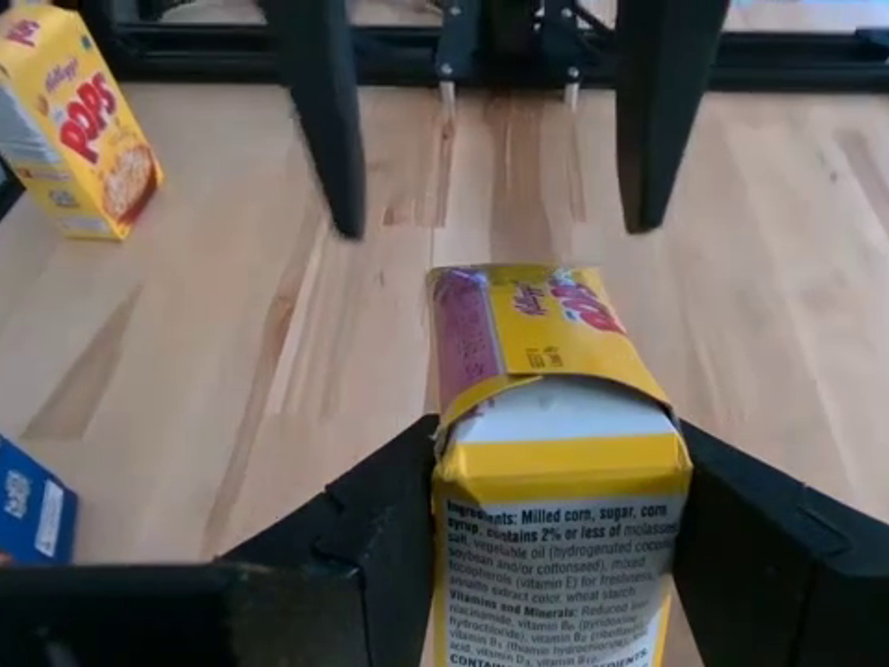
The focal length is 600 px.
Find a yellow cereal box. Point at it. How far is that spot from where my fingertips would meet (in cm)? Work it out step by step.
Where the fingertips would meet: pixel (554, 436), depth ≈ 10.9 cm
Yellow cereal box: pixel (26, 75), depth ≈ 32.7 cm
Forward = object depth - fingertip depth = 32.7 - 10.9 = 21.8 cm
Right of the fingertips ≈ -26.9 cm
Down from the fingertips ≈ -16.1 cm
Total distance = √(forward² + right² + down²) = √(21.8² + (-26.9)² + (-16.1)²) = 38.2 cm
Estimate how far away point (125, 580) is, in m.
0.035
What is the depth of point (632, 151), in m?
0.111
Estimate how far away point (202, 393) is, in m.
0.337
